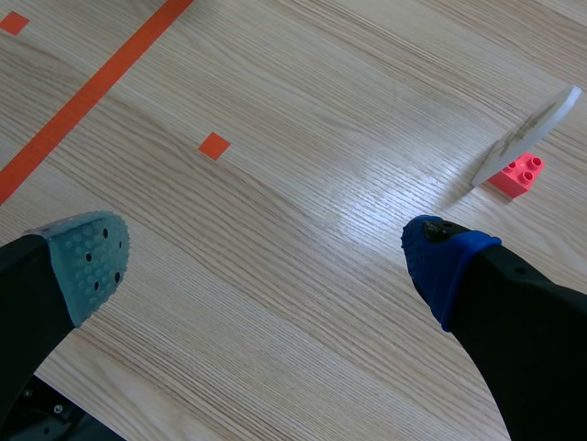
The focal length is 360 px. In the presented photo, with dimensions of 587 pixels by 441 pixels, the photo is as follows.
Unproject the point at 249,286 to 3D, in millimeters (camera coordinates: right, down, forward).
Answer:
(-38, 51, 273)

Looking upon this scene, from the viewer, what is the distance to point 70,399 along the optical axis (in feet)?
0.796

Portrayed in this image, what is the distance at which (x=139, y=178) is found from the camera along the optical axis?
11.39 inches

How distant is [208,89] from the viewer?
1.037 ft

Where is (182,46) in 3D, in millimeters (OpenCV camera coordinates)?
(-107, -158, 326)

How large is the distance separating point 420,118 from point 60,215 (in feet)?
1.025

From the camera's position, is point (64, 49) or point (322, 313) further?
point (64, 49)

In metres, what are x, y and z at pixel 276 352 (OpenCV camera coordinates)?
(-0.016, 0.097, 0.261)

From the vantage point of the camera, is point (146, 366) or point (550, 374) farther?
point (146, 366)

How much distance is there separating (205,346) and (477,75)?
1.124ft

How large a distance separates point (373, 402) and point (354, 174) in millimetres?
177

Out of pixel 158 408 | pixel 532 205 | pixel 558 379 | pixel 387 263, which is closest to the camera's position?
pixel 558 379

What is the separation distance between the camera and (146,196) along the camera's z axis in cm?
28.6

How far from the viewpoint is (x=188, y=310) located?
26.5cm

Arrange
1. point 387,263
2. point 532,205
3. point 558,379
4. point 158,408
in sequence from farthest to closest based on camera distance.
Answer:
point 532,205 > point 387,263 > point 158,408 > point 558,379

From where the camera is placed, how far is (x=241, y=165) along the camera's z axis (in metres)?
0.299

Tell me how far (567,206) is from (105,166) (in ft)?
1.294

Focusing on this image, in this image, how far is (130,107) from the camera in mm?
305

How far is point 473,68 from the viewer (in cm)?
34.5

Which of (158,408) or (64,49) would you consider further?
(64,49)

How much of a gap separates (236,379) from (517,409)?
214 millimetres

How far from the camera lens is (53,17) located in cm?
32.4

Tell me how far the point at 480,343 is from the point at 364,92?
0.282 metres
